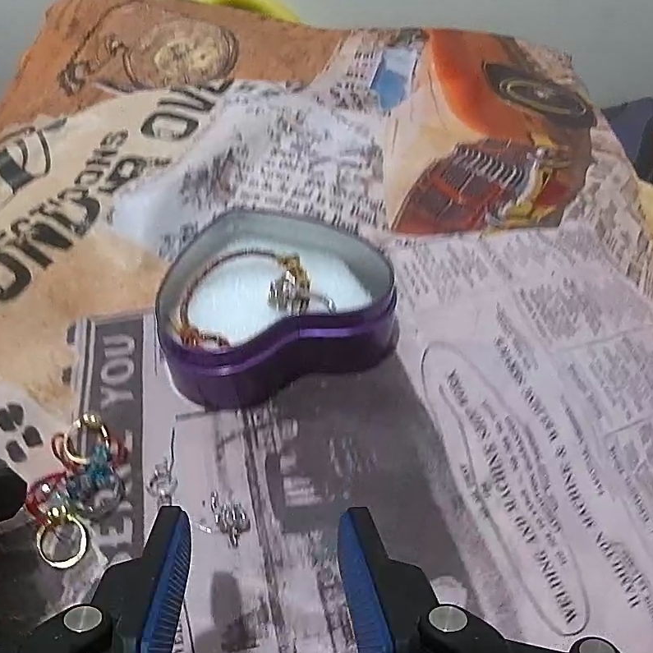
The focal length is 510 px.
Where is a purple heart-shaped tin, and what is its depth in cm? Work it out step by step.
Position in the image: (273, 356)
Opposite edges: (157, 335), (389, 259)
Size in the image = sqrt((389 - 157)**2 + (335 - 259)**2) = 244 px
Physical size ~ 10.2 cm
Depth = focal length * physical size / size in the image = 510 * 10.2 / 244 = 21.3 cm
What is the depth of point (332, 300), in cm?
21.1
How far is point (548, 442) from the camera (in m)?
0.174
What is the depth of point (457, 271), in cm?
23.9
